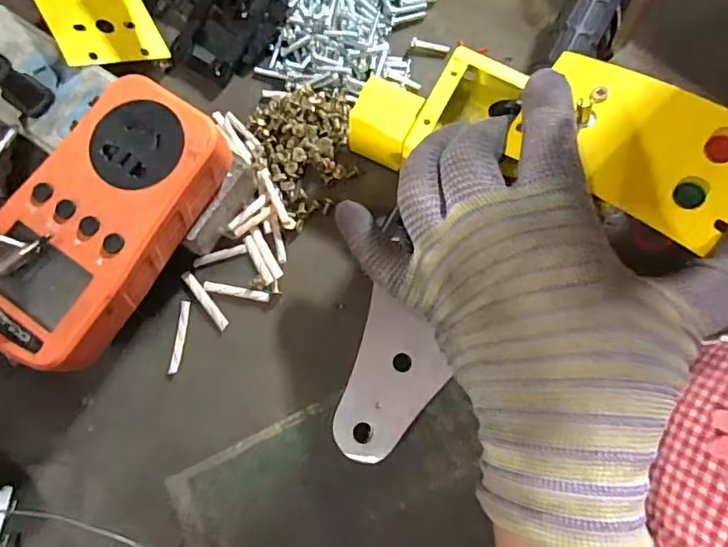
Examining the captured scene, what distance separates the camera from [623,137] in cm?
22.1

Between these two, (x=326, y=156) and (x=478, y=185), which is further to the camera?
(x=326, y=156)

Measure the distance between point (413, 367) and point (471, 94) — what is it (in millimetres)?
155

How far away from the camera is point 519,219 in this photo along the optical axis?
0.641ft

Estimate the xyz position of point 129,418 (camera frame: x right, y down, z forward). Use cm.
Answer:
(-11.9, 7.3, 26.3)

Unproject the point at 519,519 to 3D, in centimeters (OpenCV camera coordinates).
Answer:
(5.4, 8.6, 19.5)

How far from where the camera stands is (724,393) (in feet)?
0.628

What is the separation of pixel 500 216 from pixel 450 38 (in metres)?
0.163

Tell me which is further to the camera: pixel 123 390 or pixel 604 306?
pixel 123 390

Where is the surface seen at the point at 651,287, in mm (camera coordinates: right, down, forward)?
(103, 4, 198)

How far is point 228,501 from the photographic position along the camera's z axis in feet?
0.840

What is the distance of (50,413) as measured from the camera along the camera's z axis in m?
0.263

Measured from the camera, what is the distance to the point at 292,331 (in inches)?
10.81

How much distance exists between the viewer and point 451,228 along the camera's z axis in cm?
21.2

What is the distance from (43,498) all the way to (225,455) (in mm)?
89

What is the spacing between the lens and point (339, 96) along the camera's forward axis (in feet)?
0.980

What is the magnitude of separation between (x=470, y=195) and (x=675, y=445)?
11.3cm

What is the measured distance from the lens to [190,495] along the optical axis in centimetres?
25.5

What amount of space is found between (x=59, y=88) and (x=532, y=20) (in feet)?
0.894

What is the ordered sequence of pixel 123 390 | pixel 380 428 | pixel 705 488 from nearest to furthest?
pixel 705 488, pixel 380 428, pixel 123 390

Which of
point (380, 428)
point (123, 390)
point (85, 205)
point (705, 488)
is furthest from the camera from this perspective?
point (123, 390)

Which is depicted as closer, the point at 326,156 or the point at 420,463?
the point at 420,463

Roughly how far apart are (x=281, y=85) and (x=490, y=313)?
18.8cm
